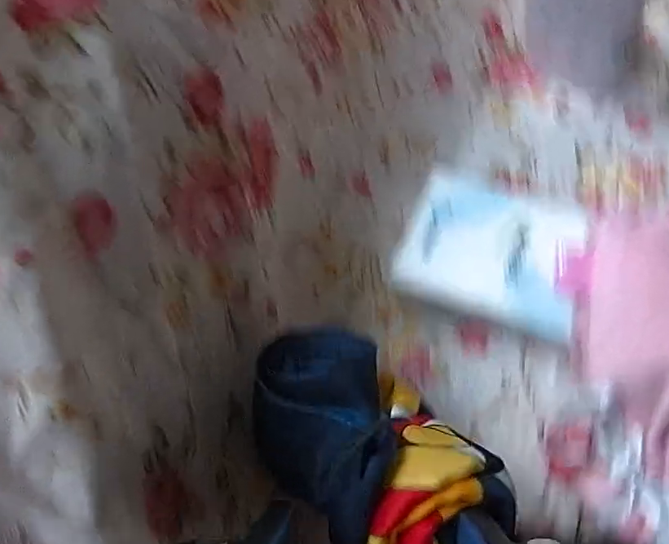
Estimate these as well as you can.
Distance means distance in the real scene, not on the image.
what is distance between pixel (193, 128) and pixel (159, 216)
Tell me briefly.

The distance of pixel (193, 128) from pixel (159, 216) is about 0.028 meters.

What's the distance from my viewpoint to pixel (650, 228)? Tell me briefly.

Pixel (650, 228) lies at roughly 0.180 meters from the camera.

depth from camera for pixel (490, 341)
Answer in a sentence.

In this image, the depth of pixel (490, 341) is roughly 0.227 meters.

How far is pixel (650, 228) away from pixel (490, 341)? Answer in a sentence.

In the real scene, pixel (650, 228) and pixel (490, 341) are separated by 0.077 meters, point to point.

